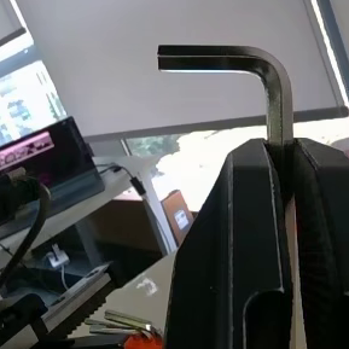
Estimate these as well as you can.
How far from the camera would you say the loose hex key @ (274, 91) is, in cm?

~9.7 cm

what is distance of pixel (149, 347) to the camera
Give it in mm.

~132 mm

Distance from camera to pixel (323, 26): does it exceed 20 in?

yes

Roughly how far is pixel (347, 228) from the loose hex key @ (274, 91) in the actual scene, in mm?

~40 mm

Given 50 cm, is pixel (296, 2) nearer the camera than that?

no

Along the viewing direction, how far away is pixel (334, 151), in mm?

~86 mm

